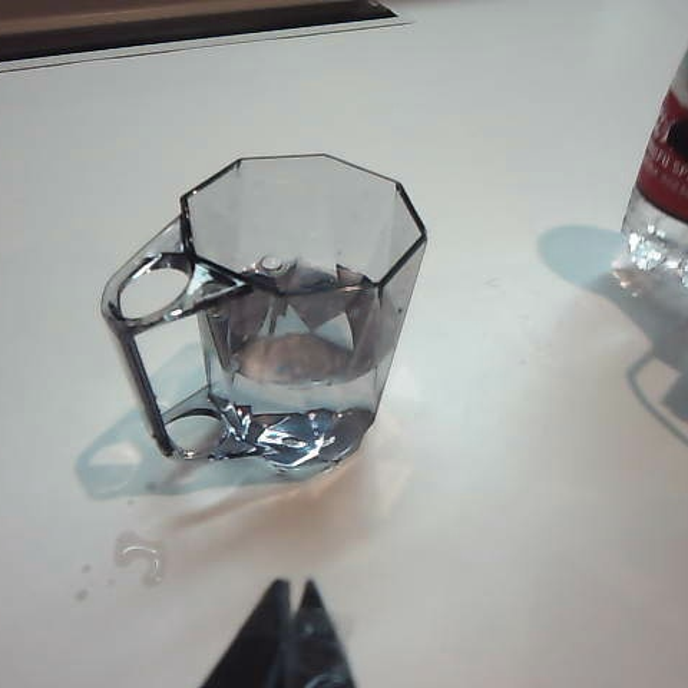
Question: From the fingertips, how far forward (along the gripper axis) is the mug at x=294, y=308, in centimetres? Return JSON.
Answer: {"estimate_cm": 11}

